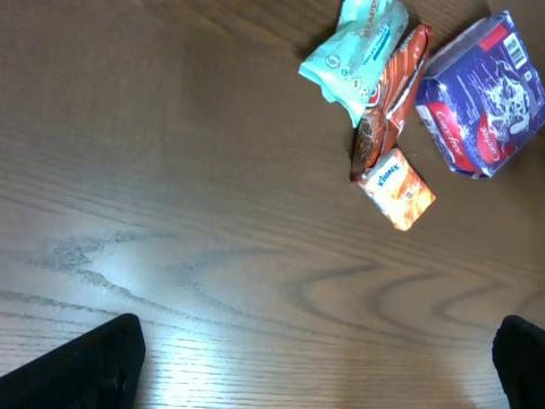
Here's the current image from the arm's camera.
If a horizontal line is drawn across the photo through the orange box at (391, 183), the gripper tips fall below it.
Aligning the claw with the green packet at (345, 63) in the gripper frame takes 0.026 meters right and 0.041 meters up.
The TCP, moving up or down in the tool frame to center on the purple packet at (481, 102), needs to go 0.003 meters up.
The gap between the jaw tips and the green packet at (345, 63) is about 0.288 meters.
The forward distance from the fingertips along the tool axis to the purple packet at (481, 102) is 0.302 meters.
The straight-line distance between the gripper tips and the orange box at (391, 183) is 0.291 meters.
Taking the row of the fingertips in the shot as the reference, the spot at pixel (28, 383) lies below it.
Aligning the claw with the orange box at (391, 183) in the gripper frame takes 0.074 meters right and 0.071 meters down.
